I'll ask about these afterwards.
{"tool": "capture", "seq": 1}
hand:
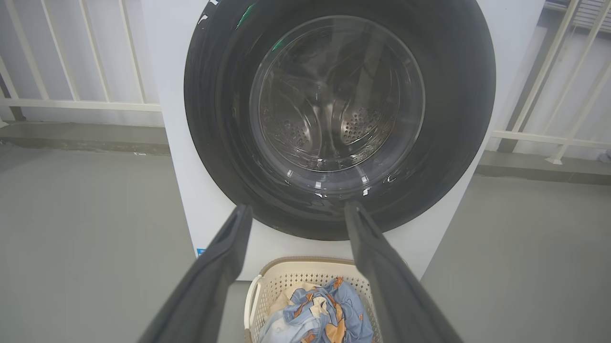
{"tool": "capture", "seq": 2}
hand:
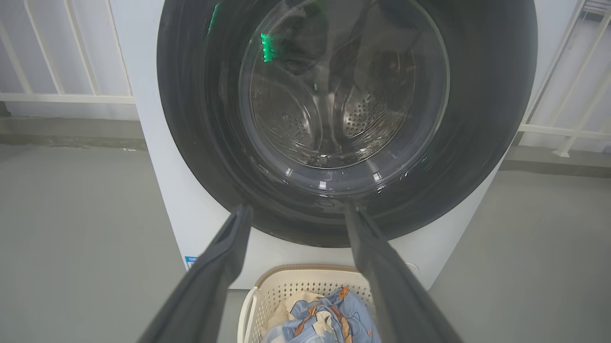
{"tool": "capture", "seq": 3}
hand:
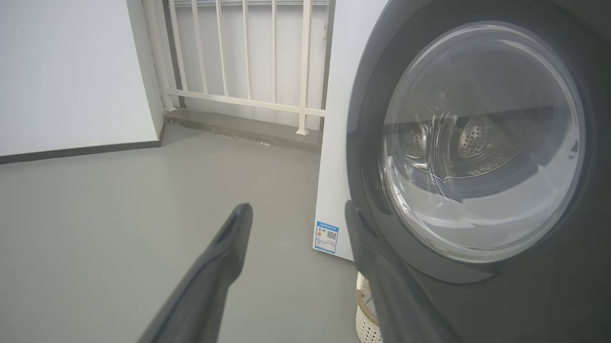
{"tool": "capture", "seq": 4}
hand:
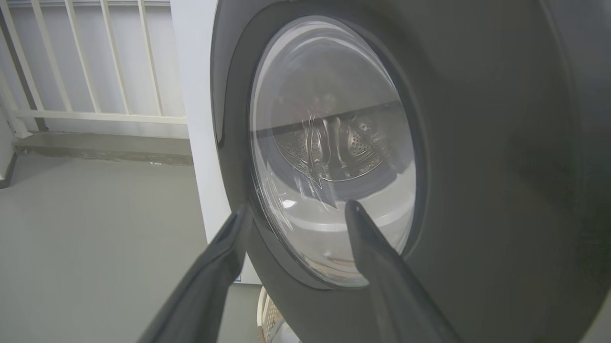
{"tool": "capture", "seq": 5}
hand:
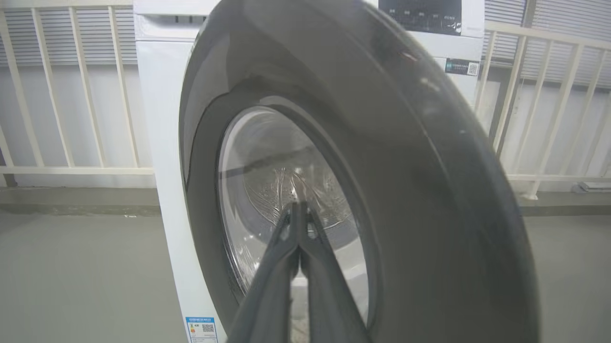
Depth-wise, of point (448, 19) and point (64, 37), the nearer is point (448, 19).
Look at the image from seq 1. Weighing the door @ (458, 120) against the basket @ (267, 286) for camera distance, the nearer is the door.
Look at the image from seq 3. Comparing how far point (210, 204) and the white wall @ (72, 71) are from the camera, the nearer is point (210, 204).
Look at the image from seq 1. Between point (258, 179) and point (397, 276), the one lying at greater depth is point (258, 179).
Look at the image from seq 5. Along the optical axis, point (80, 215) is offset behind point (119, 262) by 27.3 centimetres.
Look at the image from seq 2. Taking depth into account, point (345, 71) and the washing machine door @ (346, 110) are 5.9 centimetres apart.
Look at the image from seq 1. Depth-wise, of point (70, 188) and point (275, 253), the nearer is point (275, 253).
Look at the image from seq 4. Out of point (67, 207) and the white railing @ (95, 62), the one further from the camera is the white railing @ (95, 62).
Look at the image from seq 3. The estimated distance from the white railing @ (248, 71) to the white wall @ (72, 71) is 87.2 centimetres.
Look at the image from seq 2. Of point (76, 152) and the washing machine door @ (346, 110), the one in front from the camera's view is the washing machine door @ (346, 110).
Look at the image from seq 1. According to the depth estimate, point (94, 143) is 112.6 centimetres from the camera.
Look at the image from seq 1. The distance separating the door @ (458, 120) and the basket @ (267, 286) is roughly 48.0 centimetres.
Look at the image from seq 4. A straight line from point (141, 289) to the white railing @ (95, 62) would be 106.3 centimetres long.
